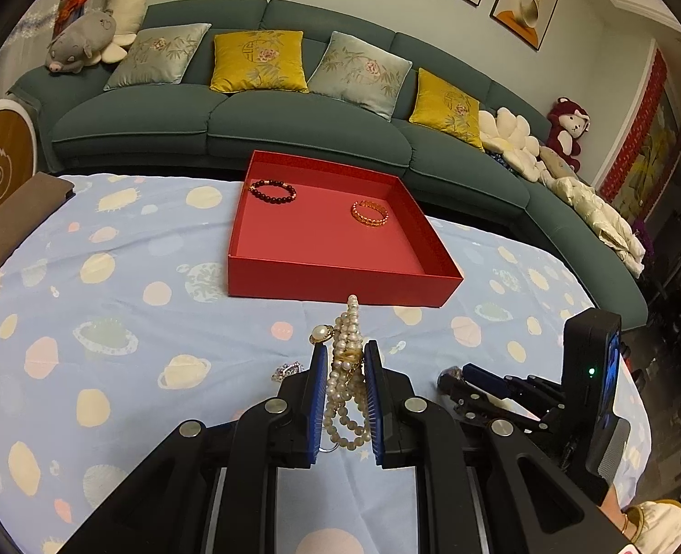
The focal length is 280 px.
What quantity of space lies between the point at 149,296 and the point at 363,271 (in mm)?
202

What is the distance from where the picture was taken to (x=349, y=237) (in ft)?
1.211

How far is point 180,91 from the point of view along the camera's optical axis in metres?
0.756

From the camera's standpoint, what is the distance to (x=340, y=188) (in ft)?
1.460

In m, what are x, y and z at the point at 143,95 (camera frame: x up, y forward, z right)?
(0.668, 0.682, -0.728)

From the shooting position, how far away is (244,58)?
860 mm

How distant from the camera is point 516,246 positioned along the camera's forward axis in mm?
537

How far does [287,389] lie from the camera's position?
0.301ft

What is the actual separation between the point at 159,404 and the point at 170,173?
42.28 inches

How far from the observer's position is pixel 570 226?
93.2 centimetres

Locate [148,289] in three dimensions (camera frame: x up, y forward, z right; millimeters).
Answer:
(-11, 224, -183)

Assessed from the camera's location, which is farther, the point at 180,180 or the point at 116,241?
the point at 180,180

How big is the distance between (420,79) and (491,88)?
23.73 inches

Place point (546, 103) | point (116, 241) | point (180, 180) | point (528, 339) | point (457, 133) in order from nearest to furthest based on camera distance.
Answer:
point (116, 241) → point (528, 339) → point (180, 180) → point (457, 133) → point (546, 103)

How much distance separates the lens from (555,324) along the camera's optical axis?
1.234 ft

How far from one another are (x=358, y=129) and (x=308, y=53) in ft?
2.062

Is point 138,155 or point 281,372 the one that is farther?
point 138,155

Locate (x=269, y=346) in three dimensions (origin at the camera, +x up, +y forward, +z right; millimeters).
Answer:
(-57, 226, -59)

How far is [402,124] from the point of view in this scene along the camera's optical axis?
1.097 m

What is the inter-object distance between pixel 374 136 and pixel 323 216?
2.130 feet

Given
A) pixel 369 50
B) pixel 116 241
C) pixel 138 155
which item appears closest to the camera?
pixel 116 241

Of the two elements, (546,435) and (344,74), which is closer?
(546,435)

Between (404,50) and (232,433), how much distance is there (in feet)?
5.599
